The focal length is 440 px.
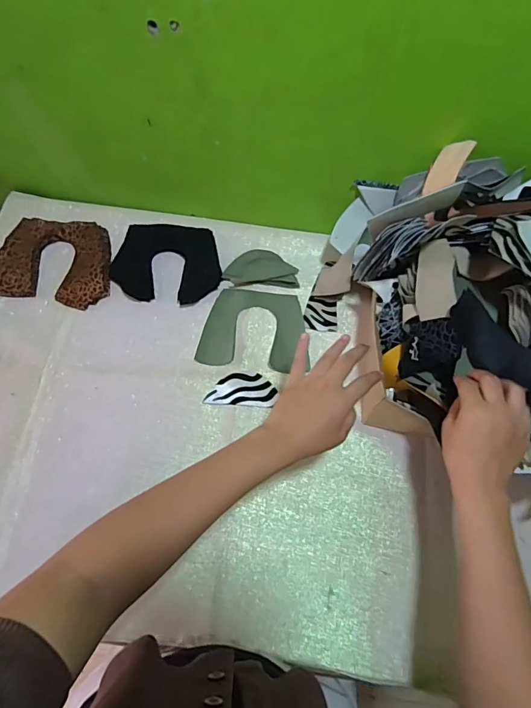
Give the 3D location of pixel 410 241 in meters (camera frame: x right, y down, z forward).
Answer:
(0.164, -0.128, 0.496)

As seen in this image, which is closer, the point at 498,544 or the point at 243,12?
the point at 498,544

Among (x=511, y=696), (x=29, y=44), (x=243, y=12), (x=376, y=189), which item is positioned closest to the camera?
(x=511, y=696)

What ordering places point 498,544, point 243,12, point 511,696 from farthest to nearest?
point 243,12, point 498,544, point 511,696

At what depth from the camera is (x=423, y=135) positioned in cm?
53.0

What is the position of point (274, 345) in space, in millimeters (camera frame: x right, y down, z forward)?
(14, -13, 639)

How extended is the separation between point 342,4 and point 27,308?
54.7 cm

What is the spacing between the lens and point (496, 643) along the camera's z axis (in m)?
0.351

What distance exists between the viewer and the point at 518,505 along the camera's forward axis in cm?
55.6

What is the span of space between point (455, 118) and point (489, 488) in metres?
0.408

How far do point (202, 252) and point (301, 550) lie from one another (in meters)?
0.441

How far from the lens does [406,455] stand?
583 millimetres

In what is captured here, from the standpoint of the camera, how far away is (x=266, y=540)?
54.4cm

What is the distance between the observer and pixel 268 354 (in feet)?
2.077

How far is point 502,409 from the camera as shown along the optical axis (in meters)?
0.418

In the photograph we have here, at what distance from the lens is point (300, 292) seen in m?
0.669

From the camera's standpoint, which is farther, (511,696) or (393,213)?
(393,213)

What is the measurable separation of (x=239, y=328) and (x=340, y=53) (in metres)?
0.355

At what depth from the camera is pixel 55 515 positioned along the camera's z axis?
21.67 inches

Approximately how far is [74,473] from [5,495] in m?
0.087

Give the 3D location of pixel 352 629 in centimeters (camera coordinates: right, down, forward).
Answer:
(10.0, 32.0, 50.7)

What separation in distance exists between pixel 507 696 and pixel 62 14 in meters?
0.736
